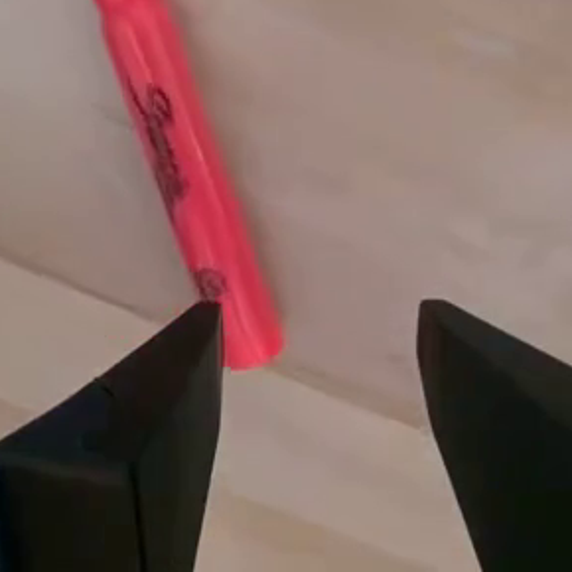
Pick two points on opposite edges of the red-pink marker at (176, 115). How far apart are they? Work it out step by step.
Physical size ~ 1.5 cm
Edge pixels: (138, 130), (199, 107)
Size in pixels = sqrt((199 - 138)**2 + (130 - 107)**2) = 65 px
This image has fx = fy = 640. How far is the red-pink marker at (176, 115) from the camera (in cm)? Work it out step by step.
Depth = focal length * physical size / size in pixels = 640 * 1.5 / 65 = 14.8 cm
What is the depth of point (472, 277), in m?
0.172
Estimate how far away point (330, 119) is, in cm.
16.1
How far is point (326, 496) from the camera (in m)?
0.201
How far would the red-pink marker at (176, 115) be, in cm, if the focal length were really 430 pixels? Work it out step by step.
Depth = focal length * physical size / size in pixels = 430 * 1.5 / 65 = 9.9 cm
